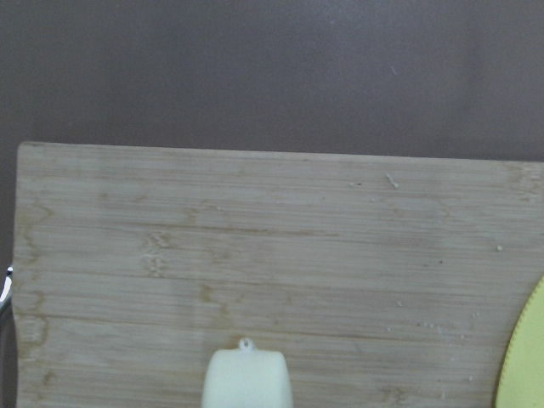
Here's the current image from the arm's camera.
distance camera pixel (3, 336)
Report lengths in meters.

0.210

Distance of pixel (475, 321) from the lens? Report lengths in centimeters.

18.5

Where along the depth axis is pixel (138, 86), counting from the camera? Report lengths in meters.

0.211

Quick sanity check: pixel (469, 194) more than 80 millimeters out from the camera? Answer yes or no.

Yes.

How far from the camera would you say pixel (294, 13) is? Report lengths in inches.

8.2

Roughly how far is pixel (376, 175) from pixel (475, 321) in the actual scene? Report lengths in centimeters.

8.3

